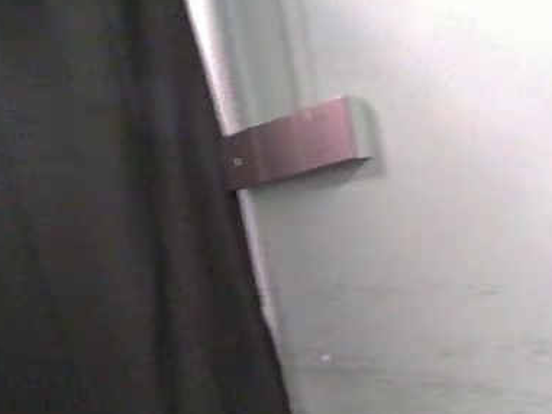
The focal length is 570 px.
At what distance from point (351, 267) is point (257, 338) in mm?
213

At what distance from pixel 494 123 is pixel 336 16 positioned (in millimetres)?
272

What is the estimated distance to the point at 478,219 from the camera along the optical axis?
0.70 meters

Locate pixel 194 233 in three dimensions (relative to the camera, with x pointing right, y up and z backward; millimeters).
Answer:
(-130, -45, -934)

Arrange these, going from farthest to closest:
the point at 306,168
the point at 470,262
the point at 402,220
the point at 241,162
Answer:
1. the point at 241,162
2. the point at 306,168
3. the point at 402,220
4. the point at 470,262

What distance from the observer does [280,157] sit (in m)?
0.86

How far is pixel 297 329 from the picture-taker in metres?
0.94

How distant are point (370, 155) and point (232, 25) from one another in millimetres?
327

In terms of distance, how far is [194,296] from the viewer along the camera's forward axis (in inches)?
36.63

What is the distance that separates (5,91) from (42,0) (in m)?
0.15

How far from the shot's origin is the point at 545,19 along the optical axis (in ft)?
2.04

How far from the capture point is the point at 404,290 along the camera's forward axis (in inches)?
30.89

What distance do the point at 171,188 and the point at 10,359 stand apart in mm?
343

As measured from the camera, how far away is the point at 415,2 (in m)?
0.72

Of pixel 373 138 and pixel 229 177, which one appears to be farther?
pixel 229 177

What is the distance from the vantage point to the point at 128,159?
2.988 feet

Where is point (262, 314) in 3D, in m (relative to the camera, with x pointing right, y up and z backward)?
(-0.021, -0.182, -0.951)

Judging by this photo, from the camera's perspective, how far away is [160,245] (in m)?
0.92

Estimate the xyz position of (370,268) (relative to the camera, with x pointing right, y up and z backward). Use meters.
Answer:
(0.138, -0.090, -0.821)

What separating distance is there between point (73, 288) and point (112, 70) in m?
0.34

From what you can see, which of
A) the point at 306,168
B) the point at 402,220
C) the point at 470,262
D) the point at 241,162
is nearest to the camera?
the point at 470,262

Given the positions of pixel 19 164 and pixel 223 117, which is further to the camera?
pixel 223 117

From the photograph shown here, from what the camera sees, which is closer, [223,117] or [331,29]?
[331,29]
